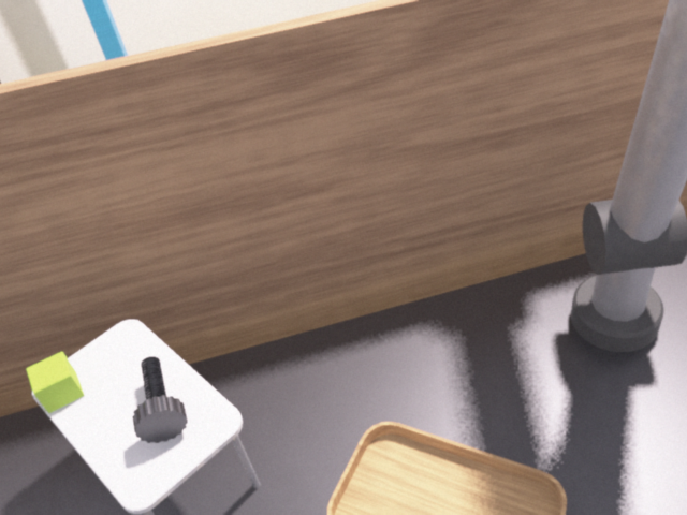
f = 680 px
In camera coordinates, the block @ (55,382) has a depth of 680mm.
Of the two, point (658,384) and the bolt @ (158,408), the one nearest the camera is the bolt @ (158,408).
In camera coordinates, point (127,325) has a depth of 772mm.
Measured point to point, the bolt @ (158,408) and the block @ (55,382) are 126mm apart.
The range from the camera to point (362,447) is 757mm.
The estimated depth of point (636,236) from the camera is 709mm.
